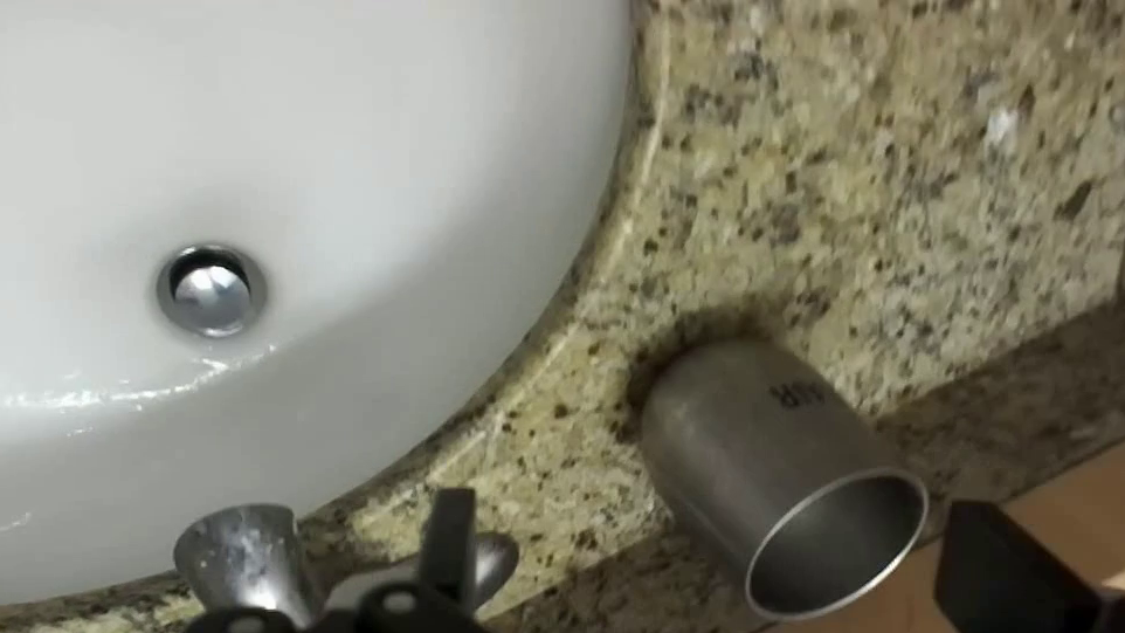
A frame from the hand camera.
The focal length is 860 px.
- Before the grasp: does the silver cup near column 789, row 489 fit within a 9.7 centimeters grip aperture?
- Yes.
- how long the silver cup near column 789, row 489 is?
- 12.3 centimeters.
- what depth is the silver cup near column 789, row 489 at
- 30.5 centimeters.
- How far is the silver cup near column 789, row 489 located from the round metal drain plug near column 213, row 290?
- 31.2 centimeters.
